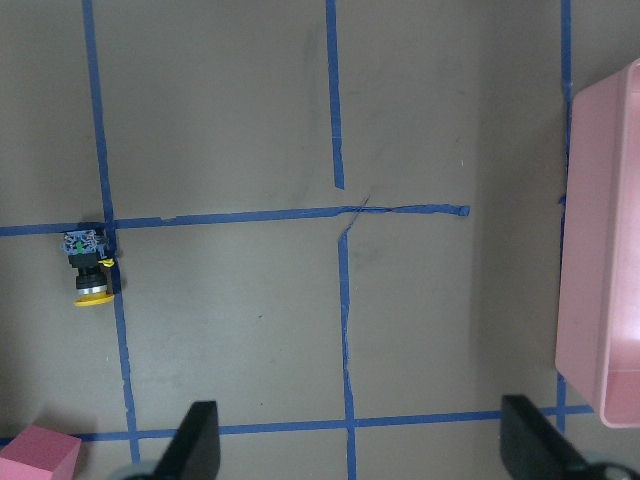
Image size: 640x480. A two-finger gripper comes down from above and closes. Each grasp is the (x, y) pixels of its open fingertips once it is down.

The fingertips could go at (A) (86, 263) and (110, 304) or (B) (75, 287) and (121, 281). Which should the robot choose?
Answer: B

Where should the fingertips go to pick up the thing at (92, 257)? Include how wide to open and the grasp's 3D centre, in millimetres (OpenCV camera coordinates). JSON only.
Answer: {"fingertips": [[65, 270], [134, 261]], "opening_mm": 73, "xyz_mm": [-231, 25, 485]}

